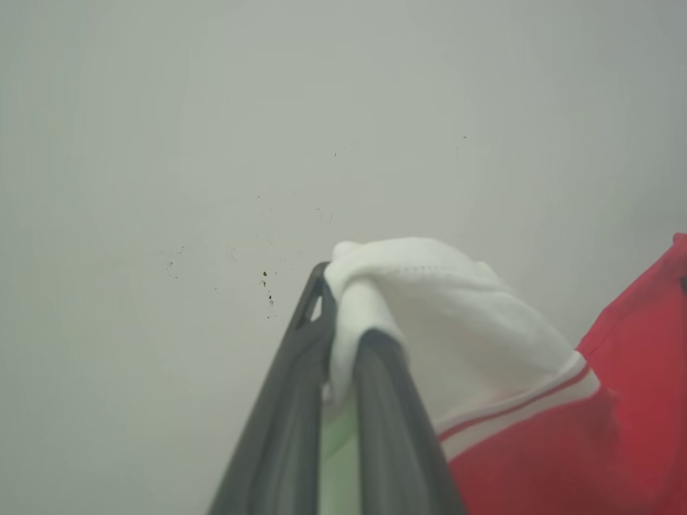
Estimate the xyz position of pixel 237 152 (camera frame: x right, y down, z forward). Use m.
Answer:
(-0.133, -0.132, 0.455)

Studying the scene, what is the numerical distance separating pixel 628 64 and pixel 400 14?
1.316 ft

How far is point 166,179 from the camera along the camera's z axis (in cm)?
43.4

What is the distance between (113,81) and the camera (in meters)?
0.413

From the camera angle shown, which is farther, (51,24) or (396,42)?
(396,42)

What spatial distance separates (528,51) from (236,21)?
432 millimetres

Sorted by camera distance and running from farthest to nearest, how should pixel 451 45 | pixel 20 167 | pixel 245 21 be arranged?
1. pixel 451 45
2. pixel 245 21
3. pixel 20 167

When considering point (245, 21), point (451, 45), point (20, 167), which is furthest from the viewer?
point (451, 45)

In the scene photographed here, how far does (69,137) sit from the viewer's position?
0.405m

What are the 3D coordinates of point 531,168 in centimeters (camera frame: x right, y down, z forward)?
(29.9, -14.2, 56.7)

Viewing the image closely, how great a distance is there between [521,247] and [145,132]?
54.5 centimetres

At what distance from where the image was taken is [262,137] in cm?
46.3

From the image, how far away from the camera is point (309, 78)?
0.476m

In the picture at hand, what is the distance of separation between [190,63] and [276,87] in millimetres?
104

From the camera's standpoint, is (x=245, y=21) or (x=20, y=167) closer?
(x=20, y=167)

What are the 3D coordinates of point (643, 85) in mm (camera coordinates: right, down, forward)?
(507, -291, 578)

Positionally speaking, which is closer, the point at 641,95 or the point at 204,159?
the point at 204,159

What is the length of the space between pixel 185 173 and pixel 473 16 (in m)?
0.476

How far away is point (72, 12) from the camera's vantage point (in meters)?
0.404

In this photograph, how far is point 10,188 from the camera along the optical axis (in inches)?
15.48

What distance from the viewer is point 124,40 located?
0.416 metres

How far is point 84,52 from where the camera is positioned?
405 mm

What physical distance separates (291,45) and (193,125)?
0.545 feet
